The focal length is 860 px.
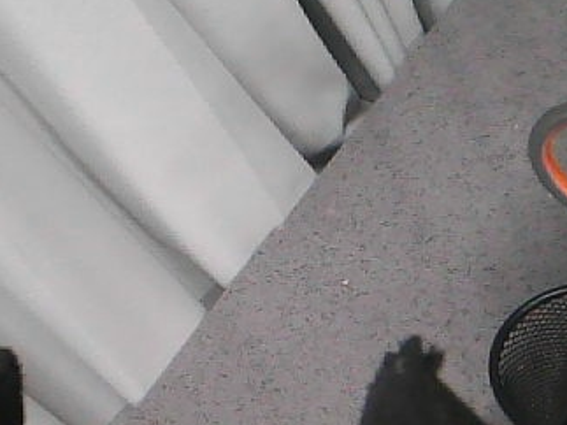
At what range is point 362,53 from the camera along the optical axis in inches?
30.20

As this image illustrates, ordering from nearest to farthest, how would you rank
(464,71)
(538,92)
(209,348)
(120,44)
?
(120,44) → (209,348) → (538,92) → (464,71)

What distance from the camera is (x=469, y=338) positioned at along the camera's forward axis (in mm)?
573

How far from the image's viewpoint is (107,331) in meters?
0.593

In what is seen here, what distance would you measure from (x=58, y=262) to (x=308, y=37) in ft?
0.996

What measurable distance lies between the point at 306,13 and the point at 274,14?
0.159ft

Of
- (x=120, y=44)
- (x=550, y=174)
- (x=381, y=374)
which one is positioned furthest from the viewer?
(x=120, y=44)

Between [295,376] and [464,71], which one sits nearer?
[295,376]

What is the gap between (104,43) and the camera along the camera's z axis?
53.6 centimetres

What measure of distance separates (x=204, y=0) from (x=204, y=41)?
0.030 metres

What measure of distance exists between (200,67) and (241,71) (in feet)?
0.323

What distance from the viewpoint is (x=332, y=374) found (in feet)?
1.947

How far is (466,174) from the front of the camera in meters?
0.669

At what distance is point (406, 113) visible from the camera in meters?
0.743

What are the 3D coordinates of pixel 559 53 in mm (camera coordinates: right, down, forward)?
(219, -128, 716)

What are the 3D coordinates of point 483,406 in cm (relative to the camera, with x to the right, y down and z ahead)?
(11.7, 11.4, 53.9)

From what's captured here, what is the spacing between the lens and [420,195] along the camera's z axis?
0.672 m

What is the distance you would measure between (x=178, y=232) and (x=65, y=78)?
157 mm

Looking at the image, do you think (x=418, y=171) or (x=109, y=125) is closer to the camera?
(x=109, y=125)

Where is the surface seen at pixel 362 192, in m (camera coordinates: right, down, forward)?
(0.062, -0.016, 0.699)

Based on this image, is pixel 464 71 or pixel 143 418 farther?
pixel 464 71

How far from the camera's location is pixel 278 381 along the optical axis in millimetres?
607

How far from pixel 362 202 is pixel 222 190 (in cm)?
11.7
